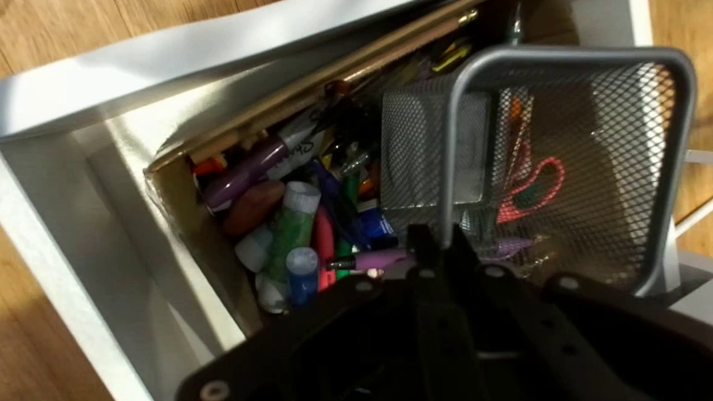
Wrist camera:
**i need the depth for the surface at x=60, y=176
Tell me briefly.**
Close to 8.1 inches.

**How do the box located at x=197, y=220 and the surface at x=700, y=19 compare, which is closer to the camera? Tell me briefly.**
The box located at x=197, y=220, I think.

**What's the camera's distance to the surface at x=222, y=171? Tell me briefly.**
Approximately 9.3 inches.

